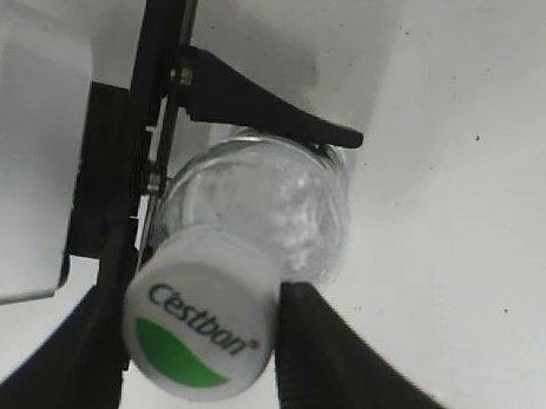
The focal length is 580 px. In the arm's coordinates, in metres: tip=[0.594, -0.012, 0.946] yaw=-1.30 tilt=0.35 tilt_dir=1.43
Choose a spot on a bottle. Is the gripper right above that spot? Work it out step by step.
Bottle: pixel (250, 218)
Going straight down, the gripper lands at: (202, 327)
Gap right in the picture ≈ -0.002 m
Gap up in the picture ≈ 0.008 m
Picture right, in the arm's axes = (cos(yaw), sin(yaw)) = (cos(-1.30), sin(-1.30)) = (0.267, -0.964)
Picture up, in the arm's axes = (-sin(yaw), cos(yaw)) = (0.964, 0.267)
Move = gap right × picture right + gap up × picture up = -0.002 × (0.267, -0.964) + 0.008 × (0.964, 0.267) = (0.007, 0.004) m
New position = tip + move = (0.594, -0.012) + (0.007, 0.004) = (0.601, -0.008) m
Distance to move = √(0.007² + 0.004²) = 0.008 m
Lined up (within 0.02 m)? 0.008 < 0.02, so yes
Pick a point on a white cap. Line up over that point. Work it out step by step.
White cap: pixel (201, 304)
Going straight down, the gripper lands at: (202, 327)
Gap right in the picture ≈ 0.003 m
Gap up in the picture ≈ 0.011 m
Picture right, in the arm's axes = (cos(yaw), sin(yaw)) = (cos(-1.30), sin(-1.30)) = (0.267, -0.964)
Picture up, in the arm's axes = (-sin(yaw), cos(yaw)) = (0.964, 0.267)
Move = gap right × picture right + gap up × picture up = 0.003 × (0.267, -0.964) + 0.011 × (0.964, 0.267) = (0.011, 0.000) m
New position = tip + move = (0.594, -0.012) + (0.011, 0.000) = (0.605, -0.012) m
Distance to move = √(0.011² + 0.000²) = 0.011 m
Lined up before moving (within 0.02 m)? 0.011 < 0.02, so yes
